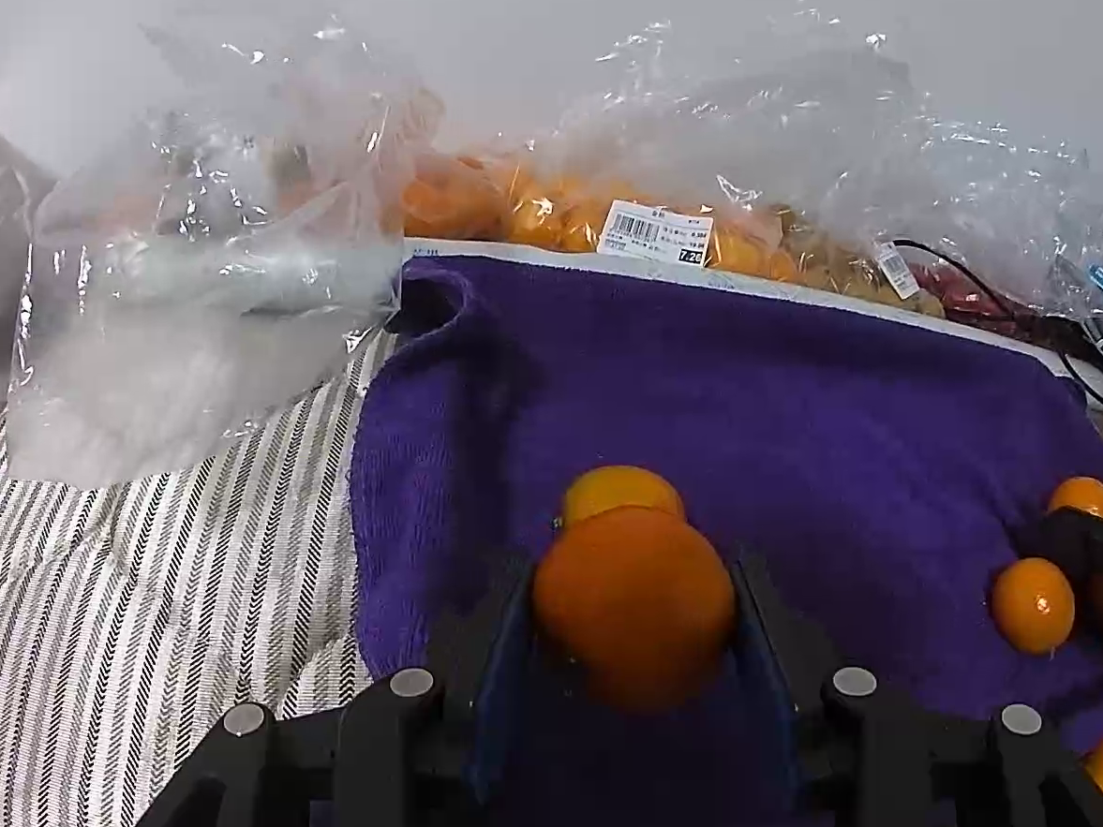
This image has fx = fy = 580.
Would you mind estimating how wide the large orange is?
Answer: 3.4 cm
How far off is the crumpled empty bag from whoever took this picture?
Answer: 15.0 cm
Who's farther from the camera here, the purple towel or the large orange?
Answer: The purple towel
